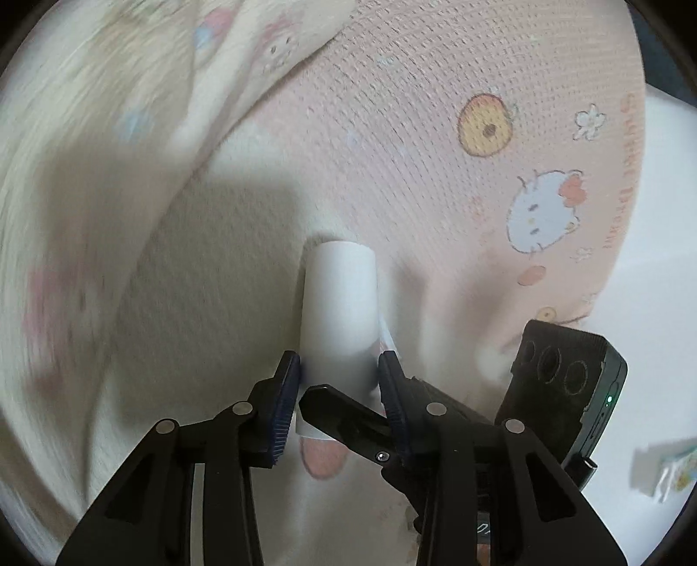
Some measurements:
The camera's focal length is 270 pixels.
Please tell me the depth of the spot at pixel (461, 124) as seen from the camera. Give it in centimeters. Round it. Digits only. 17
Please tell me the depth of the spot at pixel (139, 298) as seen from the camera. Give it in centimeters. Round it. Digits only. 8
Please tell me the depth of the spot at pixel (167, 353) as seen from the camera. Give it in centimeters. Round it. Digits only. 9
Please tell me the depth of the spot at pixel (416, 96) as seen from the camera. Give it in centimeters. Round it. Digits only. 15
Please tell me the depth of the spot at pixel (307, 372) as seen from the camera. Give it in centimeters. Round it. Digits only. 12
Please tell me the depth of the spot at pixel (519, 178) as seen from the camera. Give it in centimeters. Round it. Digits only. 22
